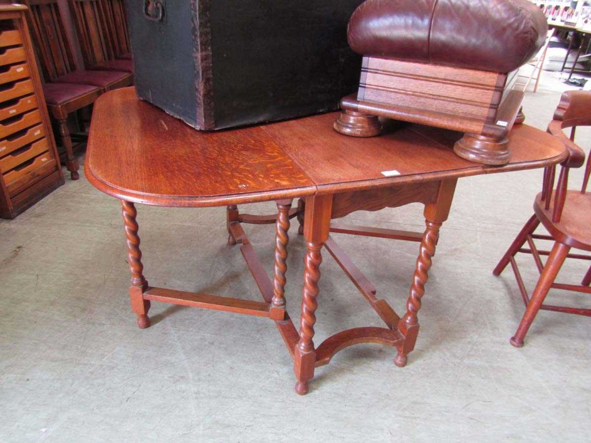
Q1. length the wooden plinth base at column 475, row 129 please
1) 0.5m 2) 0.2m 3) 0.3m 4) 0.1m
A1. 1

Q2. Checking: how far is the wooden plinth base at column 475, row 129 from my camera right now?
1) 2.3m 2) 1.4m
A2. 2

